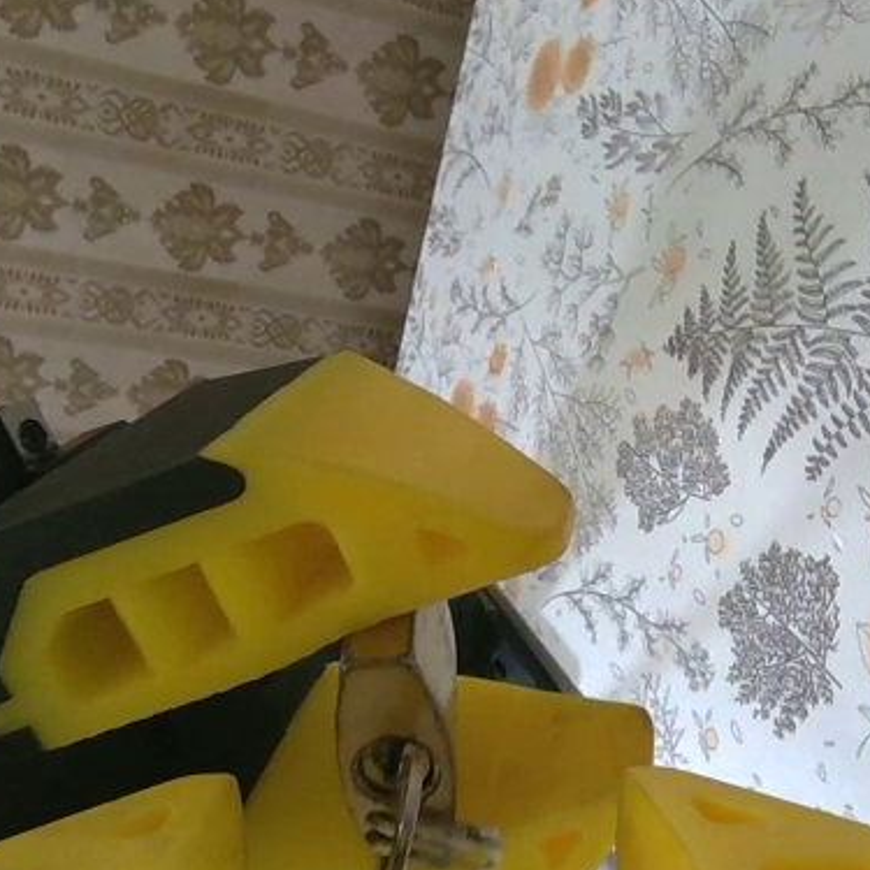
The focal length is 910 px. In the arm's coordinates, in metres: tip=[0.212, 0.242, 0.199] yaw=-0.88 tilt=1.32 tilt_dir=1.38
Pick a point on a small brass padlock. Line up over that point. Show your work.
Small brass padlock: at (395, 701)
Where the gripper would land: (431, 813)
Offset right in the picture: about 0.002 m
Offset up in the picture: about 0.012 m
Picture right, in the arm's axes = (cos(yaw), sin(yaw)) = (cos(-0.88), sin(-0.88)) = (0.637, -0.771)
Picture up, in the arm's axes = (-sin(yaw), cos(yaw)) = (0.771, 0.637)
Move = offset right * picture right + offset up * picture up = 0.002 * (0.637, -0.771) + 0.012 * (0.771, 0.637) = (0.011, 0.006) m
New position = tip + move = (0.212, 0.242) + (0.011, 0.006) = (0.223, 0.248) m
Distance to move = sqrt(0.011^2 + 0.006^2) = 0.013 m
Lined up before moving (within 0.02 m)? 0.013 < 0.02, so yes
